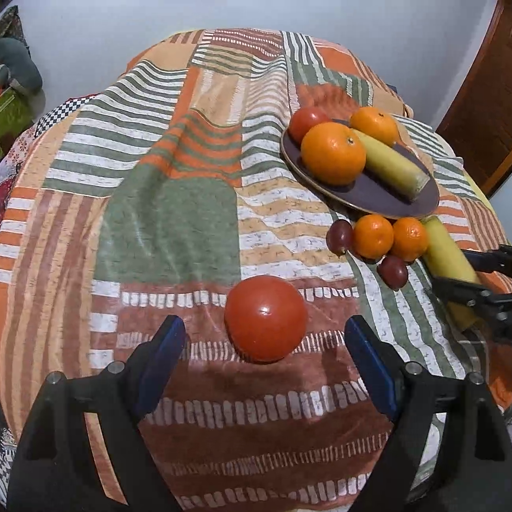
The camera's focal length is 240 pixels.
<question>farther from camera: the red tomato or the striped patchwork cloth?</question>
<answer>the striped patchwork cloth</answer>
<question>the red tomato how wide</question>
<answer>1.7 in</answer>
